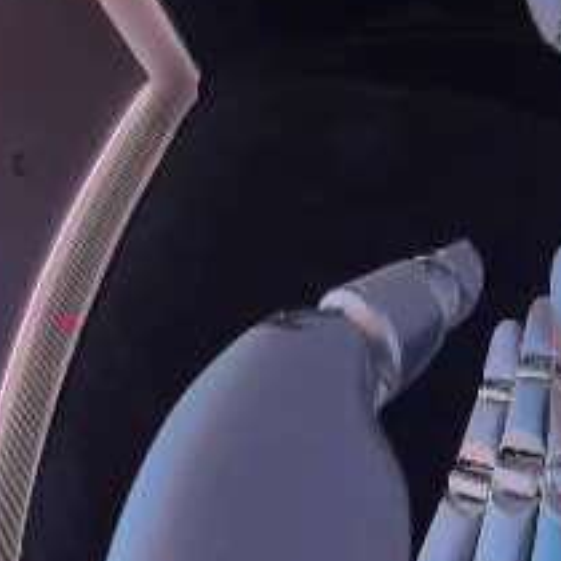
(1) Give me the depth of the surface at column 142, row 153.
(A) 0.42 meters
(B) 4.20 meters
(C) 1.95 meters
(D) 0.91 meters
Solution: (C) 1.95 meters
(2) What's the camera depth reading for the surface at column 337, row 33?
(A) 2.67 meters
(B) 1.23 meters
Solution: (B) 1.23 meters
(3) Using depth, how far is the surface at column 337, row 33 from the surface at column 113, row 199?
(A) 1.36 meters
(B) 0.91 meters
Solution: (A) 1.36 meters
